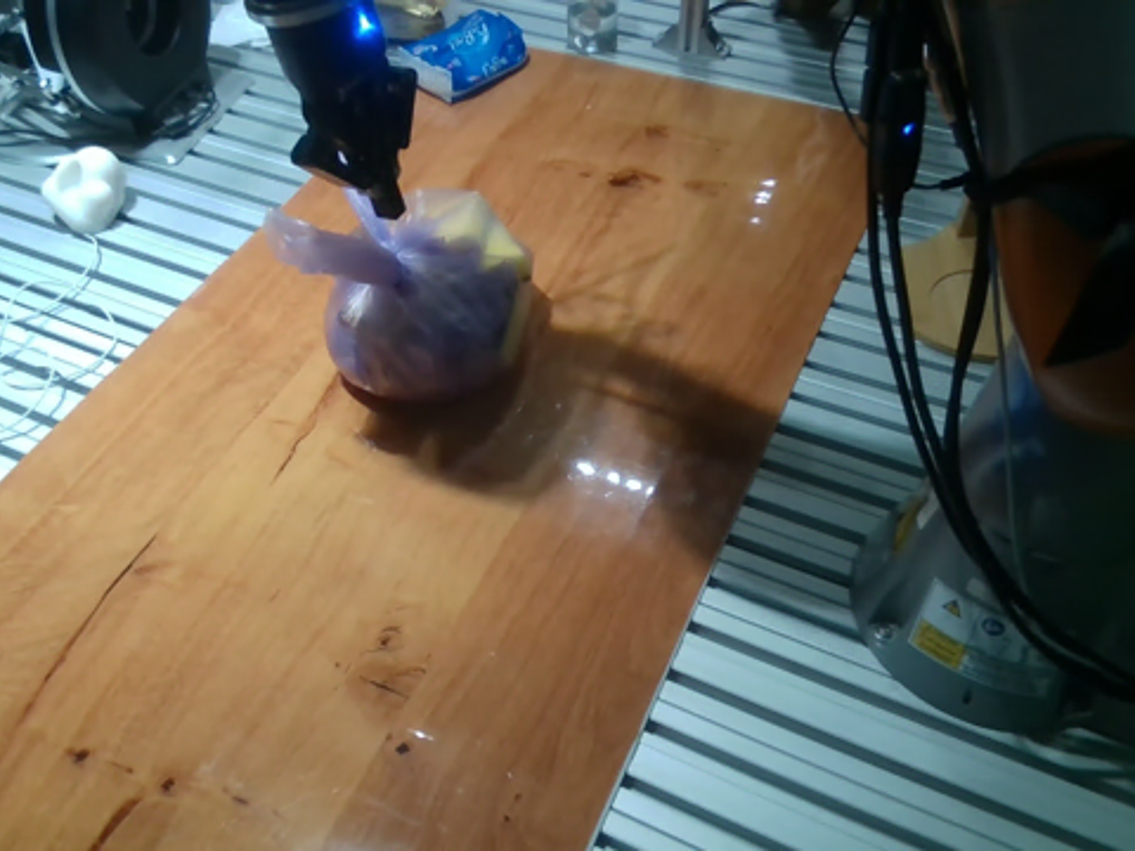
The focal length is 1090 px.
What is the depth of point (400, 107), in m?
0.81
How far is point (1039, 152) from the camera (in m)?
0.49
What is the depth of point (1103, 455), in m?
0.53
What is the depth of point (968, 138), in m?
0.53
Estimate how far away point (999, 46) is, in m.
0.49
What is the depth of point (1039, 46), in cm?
47.4
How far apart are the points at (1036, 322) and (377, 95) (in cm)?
47.2
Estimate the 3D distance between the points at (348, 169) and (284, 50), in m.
0.09
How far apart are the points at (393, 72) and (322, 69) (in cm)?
9.1
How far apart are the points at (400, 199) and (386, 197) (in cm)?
1.8
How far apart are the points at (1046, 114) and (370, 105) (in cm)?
46.3
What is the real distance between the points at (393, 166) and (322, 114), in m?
0.09
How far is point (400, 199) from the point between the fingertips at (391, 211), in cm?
1.5
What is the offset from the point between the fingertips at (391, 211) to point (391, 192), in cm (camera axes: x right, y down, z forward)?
0.1, -1.3, -1.0
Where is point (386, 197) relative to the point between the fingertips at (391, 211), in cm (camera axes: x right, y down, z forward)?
0.0, -0.6, -2.6
